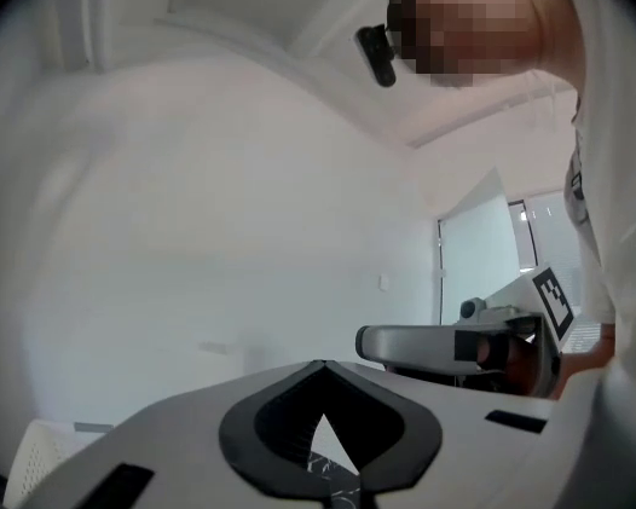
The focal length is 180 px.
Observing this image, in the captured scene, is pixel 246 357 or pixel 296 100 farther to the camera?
pixel 296 100

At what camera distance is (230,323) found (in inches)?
22.30

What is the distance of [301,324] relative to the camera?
28.27 inches

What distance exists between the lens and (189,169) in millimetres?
565

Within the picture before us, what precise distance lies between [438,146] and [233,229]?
2.350 meters

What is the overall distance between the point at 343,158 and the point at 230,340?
3.711ft

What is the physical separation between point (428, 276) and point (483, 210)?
79.0 cm

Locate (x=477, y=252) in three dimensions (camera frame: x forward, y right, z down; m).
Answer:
(1.240, 1.330, -0.044)

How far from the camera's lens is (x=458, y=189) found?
149.9 centimetres

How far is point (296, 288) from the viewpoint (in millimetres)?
739

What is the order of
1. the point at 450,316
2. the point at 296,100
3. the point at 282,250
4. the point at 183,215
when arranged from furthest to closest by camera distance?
1. the point at 450,316
2. the point at 296,100
3. the point at 282,250
4. the point at 183,215

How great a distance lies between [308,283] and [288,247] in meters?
0.178

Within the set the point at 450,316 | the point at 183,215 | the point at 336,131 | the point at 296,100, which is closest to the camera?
the point at 183,215

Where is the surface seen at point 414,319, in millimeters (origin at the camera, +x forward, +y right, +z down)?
(1193, 709, 474)

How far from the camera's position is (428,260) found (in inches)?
58.71

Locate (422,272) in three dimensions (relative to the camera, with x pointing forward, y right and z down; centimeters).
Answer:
(138.1, 86.8, 14.1)

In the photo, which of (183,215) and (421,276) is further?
(421,276)

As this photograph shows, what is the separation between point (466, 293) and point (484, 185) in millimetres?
1046

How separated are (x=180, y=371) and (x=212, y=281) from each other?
12.62 inches

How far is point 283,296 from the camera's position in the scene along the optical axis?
698mm

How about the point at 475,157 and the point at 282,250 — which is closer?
the point at 282,250

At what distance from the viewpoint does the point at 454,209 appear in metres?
1.523

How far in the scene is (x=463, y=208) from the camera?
4.755 ft
